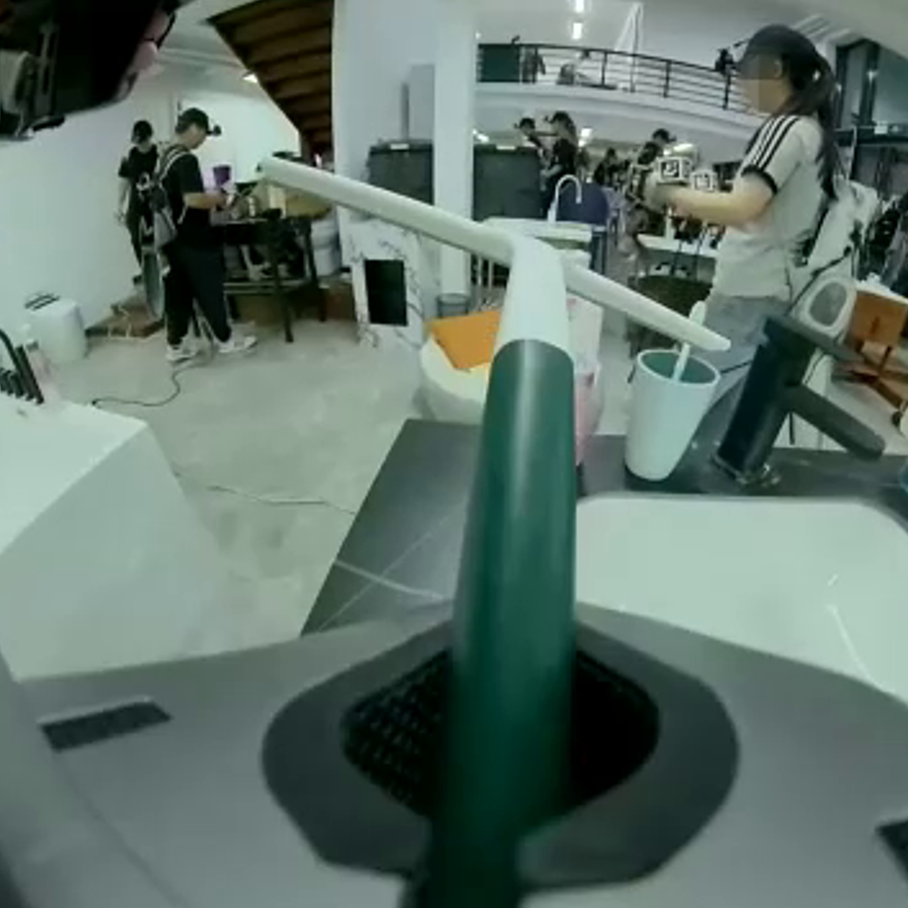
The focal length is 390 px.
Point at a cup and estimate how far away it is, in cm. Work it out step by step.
Pixel: (667, 410)
Edges: (631, 412), (698, 419)
Size in the image = sqrt((698 - 631)^2 + (419 - 412)^2) = 67 px
Physical size ≈ 6.3 cm
Depth = focal length * physical size / size in the image = 390 * 6.3 / 67 = 36.7 cm
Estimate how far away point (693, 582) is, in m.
0.300
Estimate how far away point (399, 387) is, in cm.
214.9
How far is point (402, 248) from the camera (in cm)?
220.7
